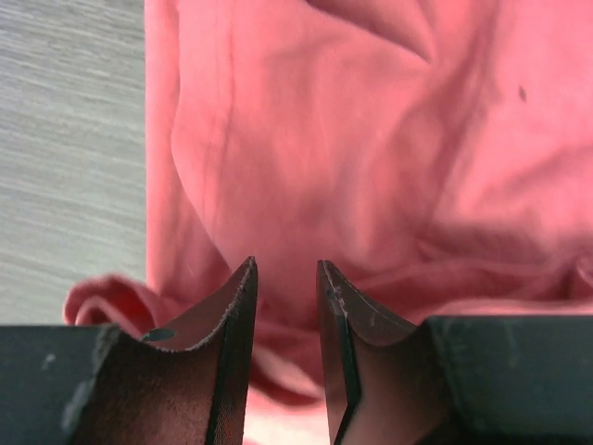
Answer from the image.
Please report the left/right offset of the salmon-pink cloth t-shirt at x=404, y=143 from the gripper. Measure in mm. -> 50 right
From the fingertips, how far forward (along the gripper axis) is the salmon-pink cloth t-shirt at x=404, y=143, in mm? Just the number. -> 45
